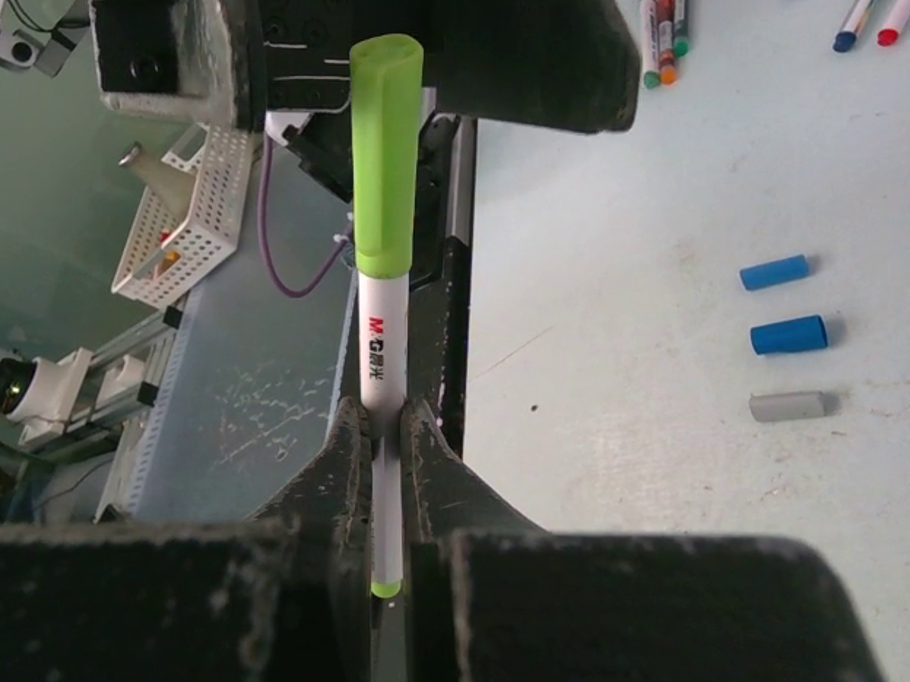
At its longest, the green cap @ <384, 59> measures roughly 4.2 centimetres.
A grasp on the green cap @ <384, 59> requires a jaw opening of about 1.1 centimetres.
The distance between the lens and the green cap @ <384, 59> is 10.0 centimetres.
